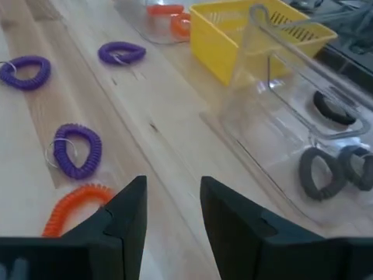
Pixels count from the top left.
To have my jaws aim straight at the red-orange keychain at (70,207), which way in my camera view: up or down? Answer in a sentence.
It's down.
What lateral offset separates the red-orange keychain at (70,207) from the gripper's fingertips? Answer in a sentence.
It's 6.7 cm left.
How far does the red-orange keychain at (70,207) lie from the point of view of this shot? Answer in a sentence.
That's 17.9 cm.
